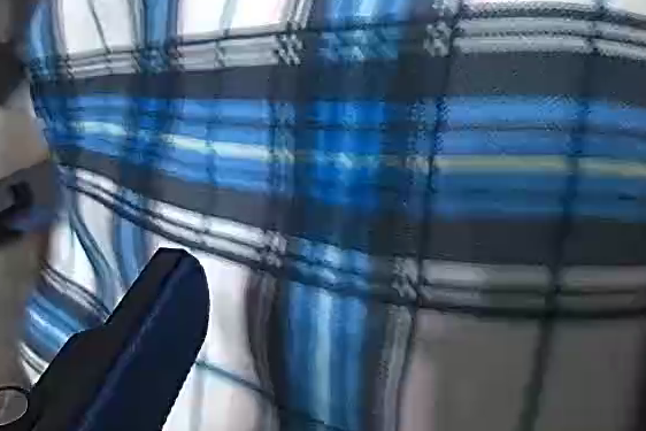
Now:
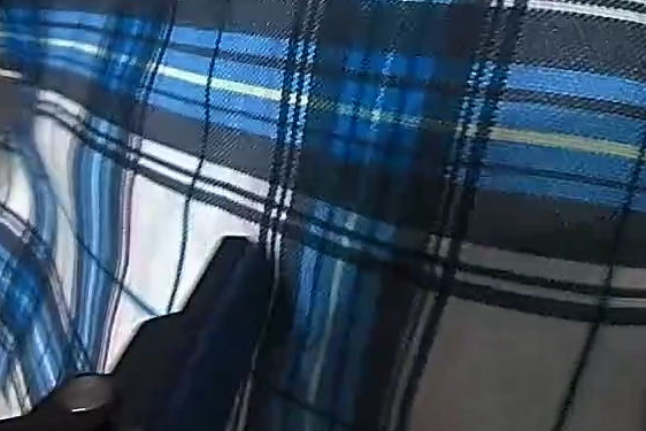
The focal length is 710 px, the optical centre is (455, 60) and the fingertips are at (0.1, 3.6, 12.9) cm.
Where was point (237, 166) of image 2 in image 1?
[238, 219]
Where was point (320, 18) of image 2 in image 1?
[291, 79]
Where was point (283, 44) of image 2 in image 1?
[265, 106]
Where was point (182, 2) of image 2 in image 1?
[182, 78]
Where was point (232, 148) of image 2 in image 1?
[234, 204]
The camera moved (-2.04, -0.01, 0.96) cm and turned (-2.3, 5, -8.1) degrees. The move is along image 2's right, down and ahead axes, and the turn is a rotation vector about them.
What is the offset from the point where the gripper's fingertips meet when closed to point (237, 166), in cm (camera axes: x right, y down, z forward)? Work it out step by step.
Same point in image 1: (238, 219)
Lens distortion: significant, but it mostly cancels in the depth
With the camera's turn undone = (238, 219) rotated by (2.3, -5, 8.1) degrees = (151, 157)
Shift in x = 151 − 237 = -86 px
Pixels from centre = 151 − 455 = -304 px
Depth = (focal length × move right − pixels from centre × move ahead) / shift = (710 × (-2.04) − (-304) × 0.96) / (-86) = (-1448.4 − (-291.84)) / (-86) = -1156.56 / (-86) = 13.4 cm
Right of the camera ≈ -4.3 cm
Down from the camera ≈ 2.1 cm
Offset = (right, down, depth) − fingertips = (-4.3, 2.1, 13.4) − (0.1, 3.6, 12.9) = (-4.4, -1.5, 0.5) cm
Is that point where the fingertips would close? maybe
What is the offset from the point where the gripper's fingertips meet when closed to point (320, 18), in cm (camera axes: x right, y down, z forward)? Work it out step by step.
Same point in image 1: (291, 79)
Lens distortion: small
With the camera's turn undone = (291, 79) rotated by (2.3, -5, 8.1) degrees = (225, 22)
Shift in x = 225 − 320 = -95 px
Pixels from centre = 225 − 455 = -230 px
Depth = (focal length × move right − pixels from centre × move ahead) / shift = (710 × (-2.04) − (-230) × 0.96) / (-95) = (-1448.4 − (-220.8)) / (-95) = -1227.6 / (-95) = 12.9 cm
Right of the camera = (x − centre x) × depth / focal length = (320 − 455) × 12.9 / 710 = -2.5 cm
Down from the camera = (y − centre y) × depth / focal length = (18 − 60) × 12.9 / 710 = -0.8 cm
Offset = (right, down, depth) − fingertips = (-2.5, -0.8, 12.9) − (0.1, 3.6, 12.9) = (-2.6, -4.4, 0.0) cm
Is that point where the fingertips would close? no
